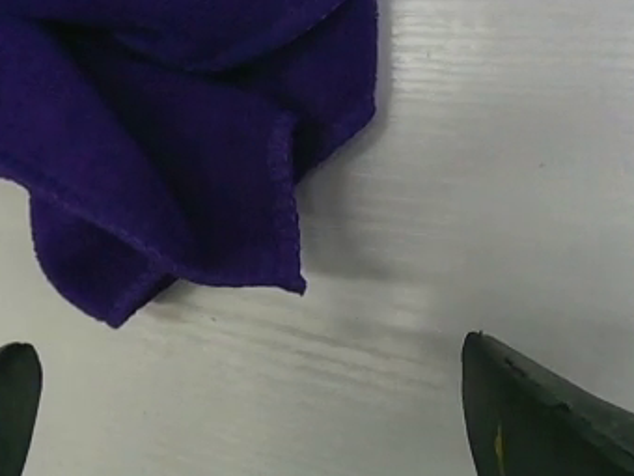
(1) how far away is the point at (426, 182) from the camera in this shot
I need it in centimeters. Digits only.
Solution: 18.6
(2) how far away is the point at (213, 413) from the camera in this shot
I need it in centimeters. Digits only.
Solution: 21.7
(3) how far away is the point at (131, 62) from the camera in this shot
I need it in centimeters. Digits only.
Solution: 19.1
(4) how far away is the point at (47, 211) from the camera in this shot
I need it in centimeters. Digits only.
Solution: 20.4
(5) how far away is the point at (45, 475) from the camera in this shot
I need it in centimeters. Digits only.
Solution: 24.3
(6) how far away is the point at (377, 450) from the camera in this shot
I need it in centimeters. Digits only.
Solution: 20.1
